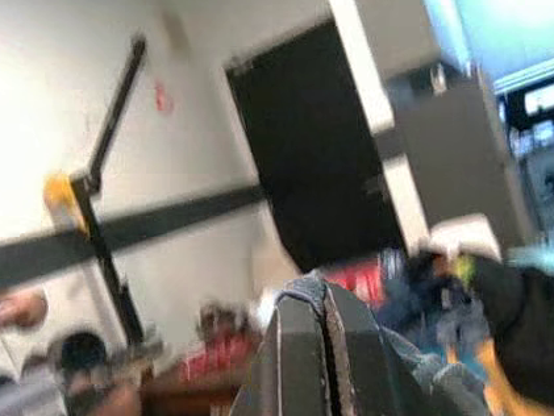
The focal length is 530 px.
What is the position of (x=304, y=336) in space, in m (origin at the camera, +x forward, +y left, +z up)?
(0.082, -0.004, -0.020)

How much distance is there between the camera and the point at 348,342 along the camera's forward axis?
3.16 inches

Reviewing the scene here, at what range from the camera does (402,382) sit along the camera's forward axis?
78 millimetres

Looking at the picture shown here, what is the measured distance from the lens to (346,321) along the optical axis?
8.5 cm

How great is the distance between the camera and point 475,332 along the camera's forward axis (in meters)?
0.940

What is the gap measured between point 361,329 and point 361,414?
1.7 cm

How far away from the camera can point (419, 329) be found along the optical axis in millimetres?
1007

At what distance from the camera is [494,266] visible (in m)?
0.990

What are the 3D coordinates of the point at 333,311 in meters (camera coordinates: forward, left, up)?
(0.089, -0.009, -0.017)

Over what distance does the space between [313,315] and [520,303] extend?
37.52 inches

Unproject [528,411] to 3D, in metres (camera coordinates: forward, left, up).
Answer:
(0.898, -0.429, -0.348)

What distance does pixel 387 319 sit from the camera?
1052 millimetres

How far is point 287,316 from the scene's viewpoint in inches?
3.32

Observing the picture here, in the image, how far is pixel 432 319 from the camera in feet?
3.336
